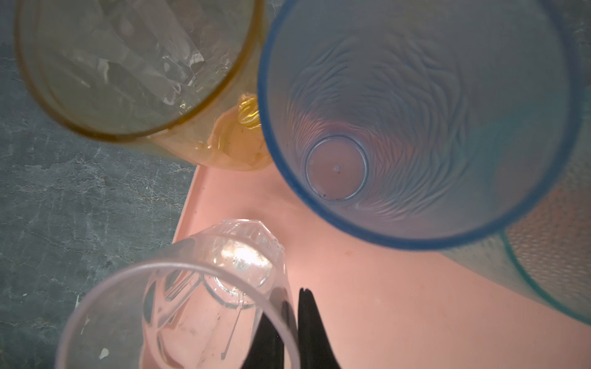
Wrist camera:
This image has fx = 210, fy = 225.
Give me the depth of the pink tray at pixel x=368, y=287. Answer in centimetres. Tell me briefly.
Estimated at 18.3 cm.
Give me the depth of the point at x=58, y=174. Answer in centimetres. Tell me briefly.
Estimated at 22.2 cm.
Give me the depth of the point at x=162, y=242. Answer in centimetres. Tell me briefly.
Estimated at 20.5 cm.
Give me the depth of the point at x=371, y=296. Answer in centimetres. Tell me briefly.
Estimated at 18.2 cm.
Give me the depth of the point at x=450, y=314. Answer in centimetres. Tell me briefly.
Estimated at 17.5 cm.
